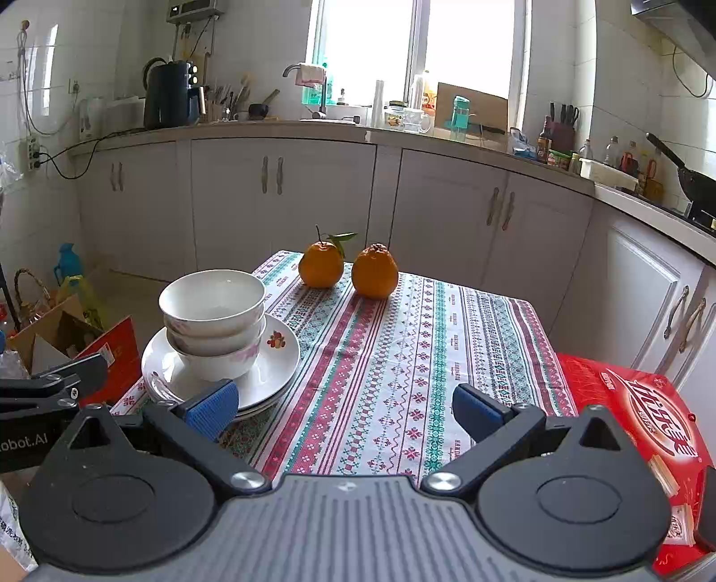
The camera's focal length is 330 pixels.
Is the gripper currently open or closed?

It is open.

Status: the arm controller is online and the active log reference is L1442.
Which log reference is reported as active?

The active log reference is L1442.

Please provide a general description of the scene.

The photo shows a kitchen with pale cabinets and a long countertop beneath a bright window. In the foreground, a gripper faces a table covered with a patterned cloth, on which there are stacked bowls and plates and two orange fruits. Various bottles, utensils and a kettle stand on the countertop behind.

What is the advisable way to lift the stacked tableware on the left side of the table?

Gently, keeping it level and supported.

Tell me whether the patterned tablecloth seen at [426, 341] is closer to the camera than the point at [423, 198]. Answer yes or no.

yes

